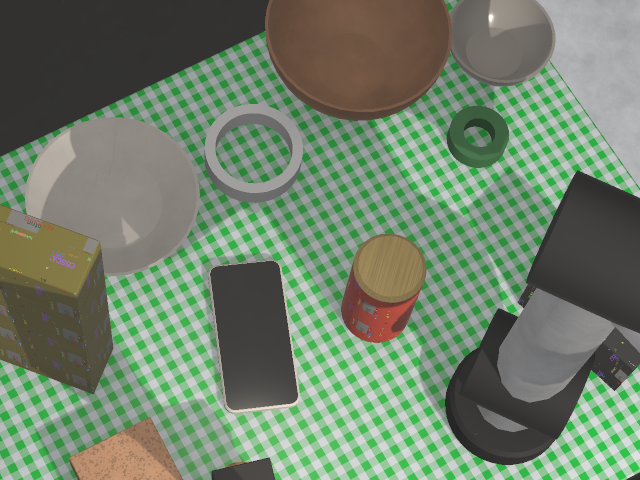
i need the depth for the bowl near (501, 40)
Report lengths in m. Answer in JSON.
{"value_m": 1.64}

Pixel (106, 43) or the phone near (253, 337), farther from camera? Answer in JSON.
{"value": "pixel (106, 43)"}

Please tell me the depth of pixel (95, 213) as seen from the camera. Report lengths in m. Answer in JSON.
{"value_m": 1.53}

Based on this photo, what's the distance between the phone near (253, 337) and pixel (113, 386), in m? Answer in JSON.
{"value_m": 0.14}

